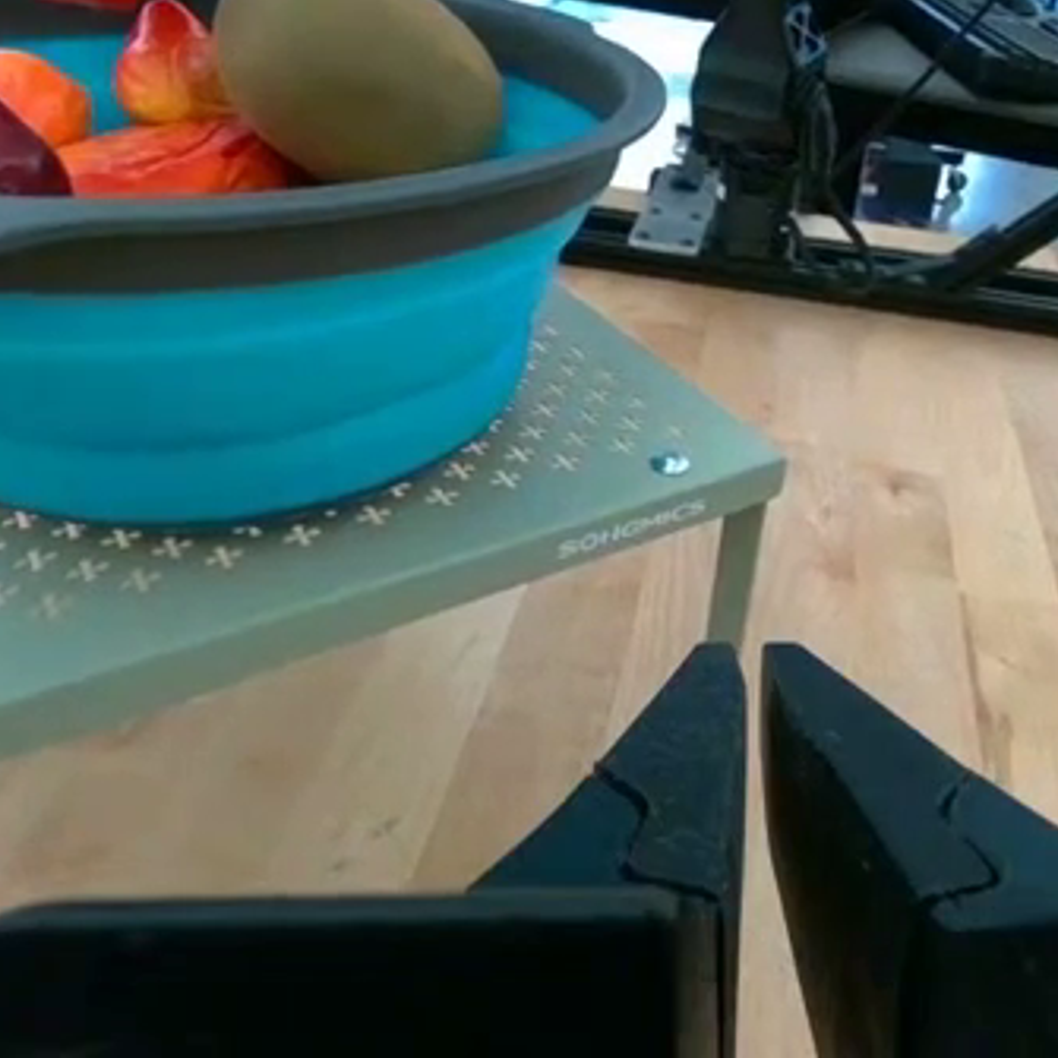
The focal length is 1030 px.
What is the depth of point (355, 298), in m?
0.16
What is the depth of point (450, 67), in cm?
24.7
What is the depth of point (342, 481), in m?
0.20
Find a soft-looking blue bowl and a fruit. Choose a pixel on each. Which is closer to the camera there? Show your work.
Soft-looking blue bowl: at (175, 361), depth ≈ 15.9 cm
Fruit: at (358, 67), depth ≈ 23.3 cm
Compare the depths: 15.9 < 23.3
Closer to the camera: soft-looking blue bowl
